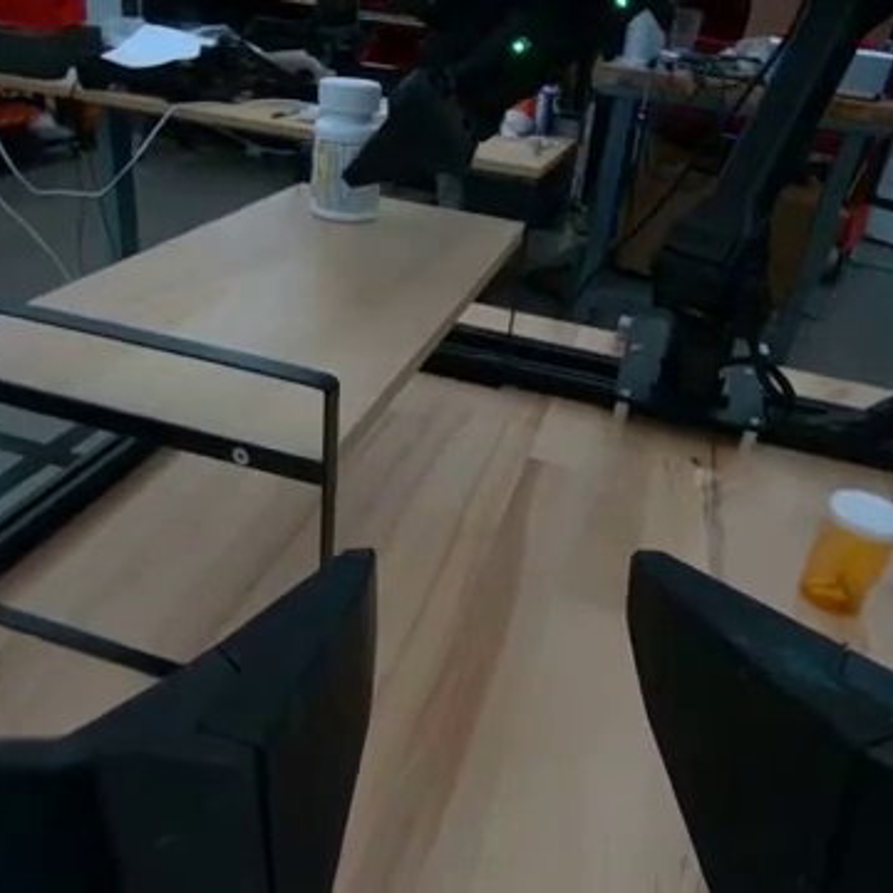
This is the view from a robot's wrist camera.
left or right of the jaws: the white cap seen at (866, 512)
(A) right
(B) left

(A)

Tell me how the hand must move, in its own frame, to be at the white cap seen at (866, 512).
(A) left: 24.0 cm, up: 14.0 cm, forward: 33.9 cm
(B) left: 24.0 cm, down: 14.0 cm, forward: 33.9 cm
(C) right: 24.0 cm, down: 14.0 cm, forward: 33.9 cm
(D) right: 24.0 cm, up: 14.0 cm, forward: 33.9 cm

(C)

